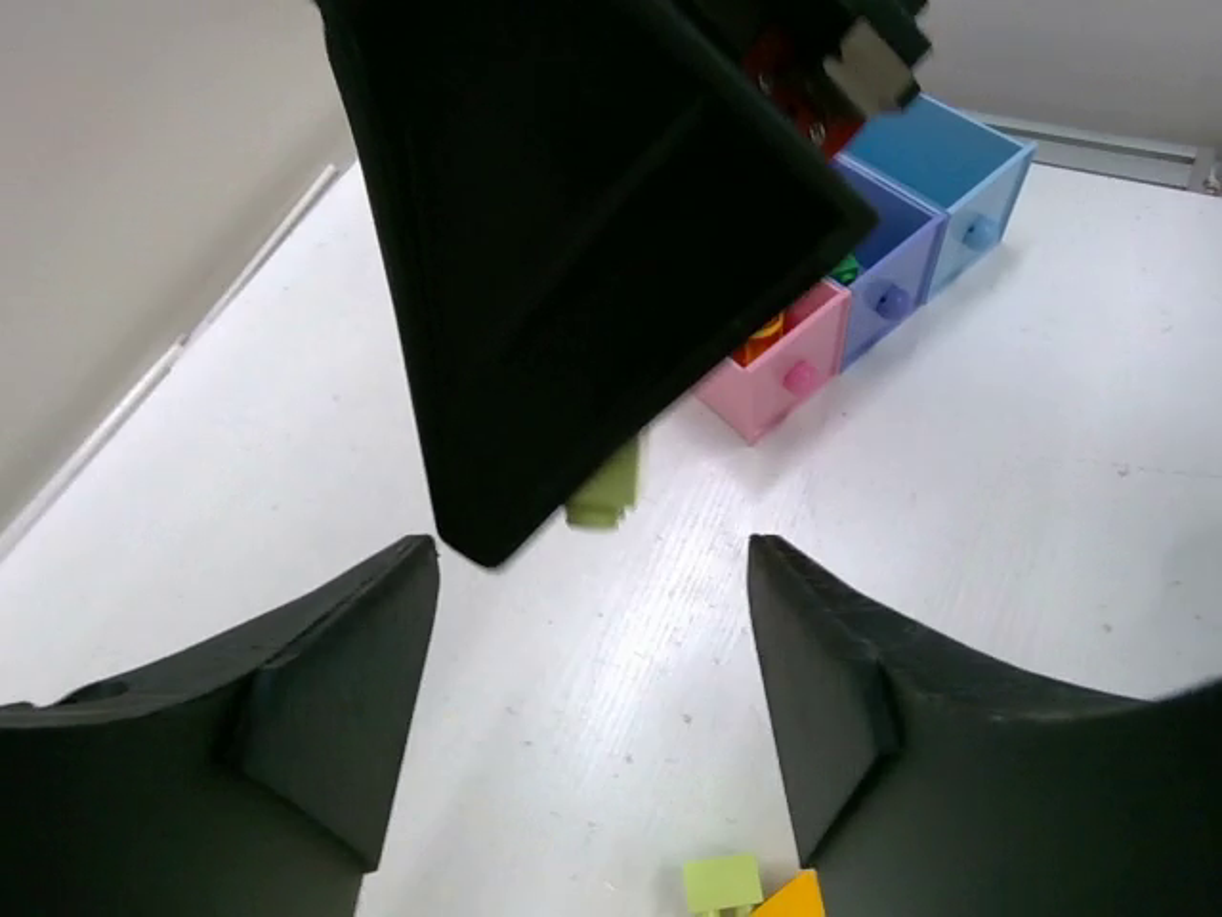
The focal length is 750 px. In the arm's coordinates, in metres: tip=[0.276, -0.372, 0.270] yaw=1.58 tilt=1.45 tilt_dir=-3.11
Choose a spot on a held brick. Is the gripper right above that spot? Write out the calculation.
Held brick: at (608, 488)
Spot straight below the gripper: (587, 550)
Error right in the picture ≈ 0.010 m
Error up in the picture ≈ -0.003 m
Picture right, in the arm's axes = (cos(yaw), sin(yaw)) = (cos(1.58), sin(1.58)) = (-0.009, 1.000)
Picture up, in the arm's axes = (-sin(yaw), cos(yaw)) = (-1.000, -0.009)
Move = error right × picture right + error up × picture up = 0.010 × (-0.009, 1.000) + (-0.003) × (-1.000, -0.009) = (0.003, 0.010) m
New position = tip + move = (0.276, -0.372) + (0.003, 0.010) = (0.279, -0.362) m
Distance to move = √(0.003² + 0.010²) = 0.010 m
Lined up (within 0.02 m)? 0.010 < 0.02, so yes
